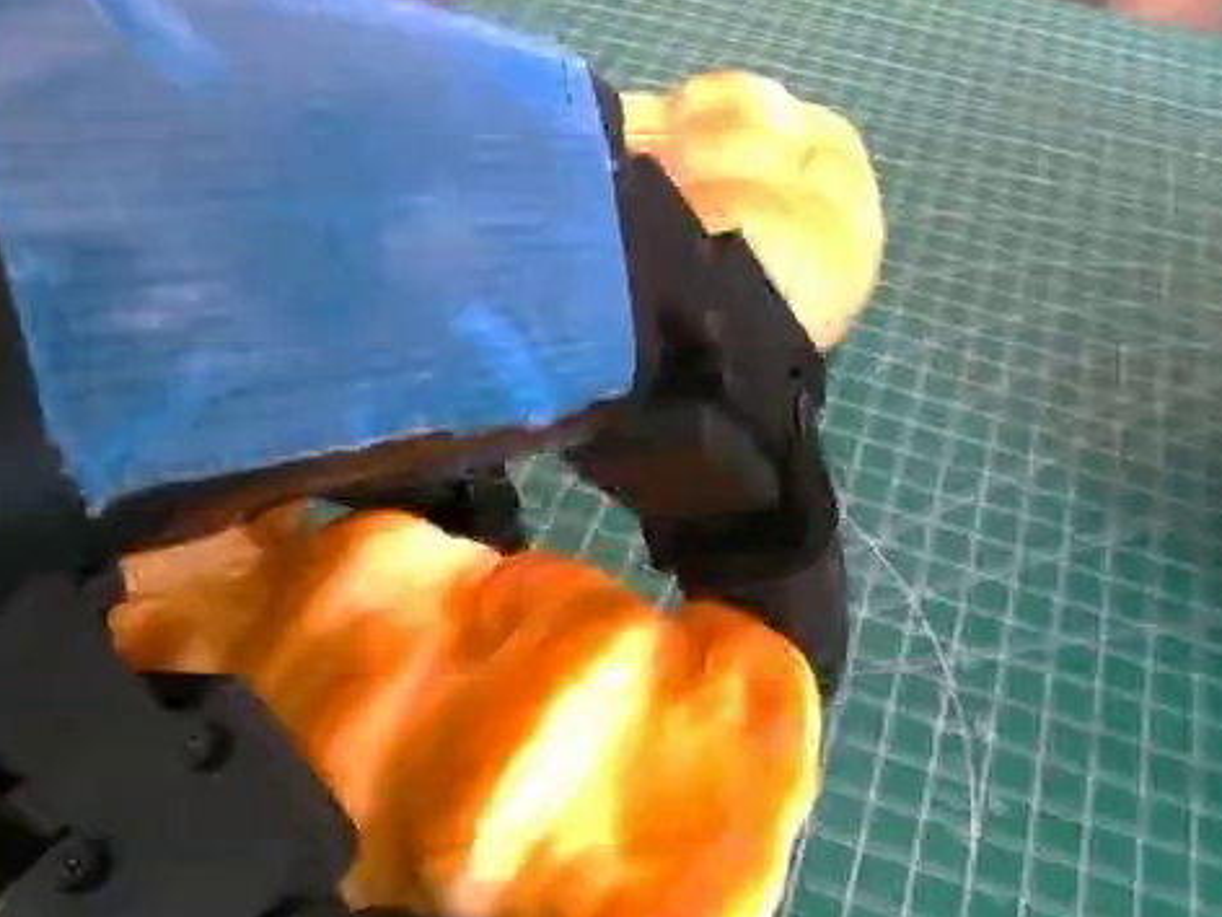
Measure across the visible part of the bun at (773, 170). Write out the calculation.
Actual span ≈ 6.0 cm
Edges: (687, 78), (877, 280)
Span in pixels = √((877 − 687)² + (280 − 78)²) = 277 px
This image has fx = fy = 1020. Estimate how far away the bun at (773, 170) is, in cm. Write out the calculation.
Depth = focal length × actual span / span in pixels = 1020 × 6.0 / 277 = 22.1 cm
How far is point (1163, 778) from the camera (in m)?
0.189
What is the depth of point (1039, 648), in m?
0.203
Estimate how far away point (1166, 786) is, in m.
0.188
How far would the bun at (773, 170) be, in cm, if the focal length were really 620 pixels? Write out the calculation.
Depth = focal length × actual span / span in pixels = 620 × 6.0 / 277 = 13.4 cm
